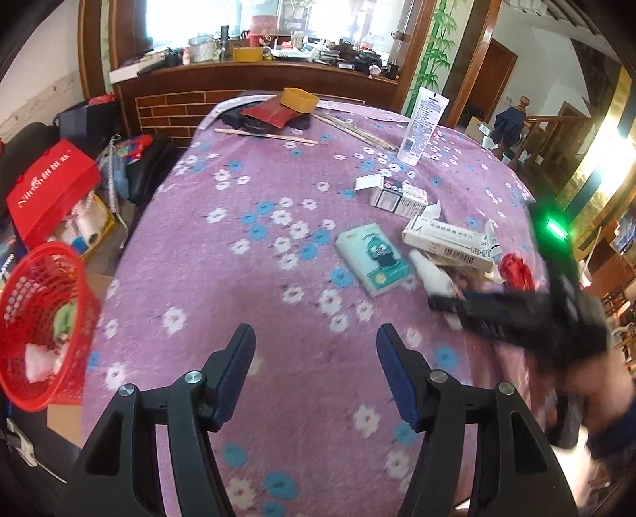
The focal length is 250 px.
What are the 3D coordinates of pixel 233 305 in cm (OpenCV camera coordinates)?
(-7.7, 3.8, 21.7)

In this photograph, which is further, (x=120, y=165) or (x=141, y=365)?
(x=120, y=165)

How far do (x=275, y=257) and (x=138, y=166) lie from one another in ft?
2.705

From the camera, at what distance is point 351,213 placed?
12.42 inches

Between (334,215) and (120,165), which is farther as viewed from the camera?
(120,165)

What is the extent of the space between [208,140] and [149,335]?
0.346m

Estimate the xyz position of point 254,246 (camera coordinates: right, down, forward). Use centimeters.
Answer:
(-6.7, -2.0, 26.0)

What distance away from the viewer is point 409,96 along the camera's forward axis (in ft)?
2.711

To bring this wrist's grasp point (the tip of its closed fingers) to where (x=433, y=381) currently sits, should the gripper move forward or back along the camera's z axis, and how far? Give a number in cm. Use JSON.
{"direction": "back", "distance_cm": 5.9}

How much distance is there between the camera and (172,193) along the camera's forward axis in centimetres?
28.3

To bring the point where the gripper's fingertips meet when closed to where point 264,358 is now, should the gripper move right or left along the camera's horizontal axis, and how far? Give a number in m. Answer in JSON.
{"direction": "left", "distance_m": 0.044}

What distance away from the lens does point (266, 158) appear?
0.362 m

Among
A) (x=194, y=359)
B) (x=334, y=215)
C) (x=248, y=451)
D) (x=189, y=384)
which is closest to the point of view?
(x=189, y=384)

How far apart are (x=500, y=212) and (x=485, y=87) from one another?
15.508ft

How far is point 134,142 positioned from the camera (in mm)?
706

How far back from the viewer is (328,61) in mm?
642

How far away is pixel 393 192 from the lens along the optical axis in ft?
1.005

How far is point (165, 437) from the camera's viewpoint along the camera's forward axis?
0.131 m

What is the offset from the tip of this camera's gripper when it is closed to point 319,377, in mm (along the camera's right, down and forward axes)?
(3, 60, 62)

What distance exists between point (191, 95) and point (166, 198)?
737 mm

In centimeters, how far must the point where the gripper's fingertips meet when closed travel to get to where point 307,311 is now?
9.6

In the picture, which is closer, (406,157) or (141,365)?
(141,365)

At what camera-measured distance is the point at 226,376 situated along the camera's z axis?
0.077 metres

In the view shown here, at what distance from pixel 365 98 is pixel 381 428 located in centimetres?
93.8

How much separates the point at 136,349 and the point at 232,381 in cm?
16.2

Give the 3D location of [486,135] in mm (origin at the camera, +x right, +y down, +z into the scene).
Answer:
(2364, -1802, 2438)

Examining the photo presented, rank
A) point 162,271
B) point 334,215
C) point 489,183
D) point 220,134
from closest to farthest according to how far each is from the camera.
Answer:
point 162,271, point 334,215, point 220,134, point 489,183
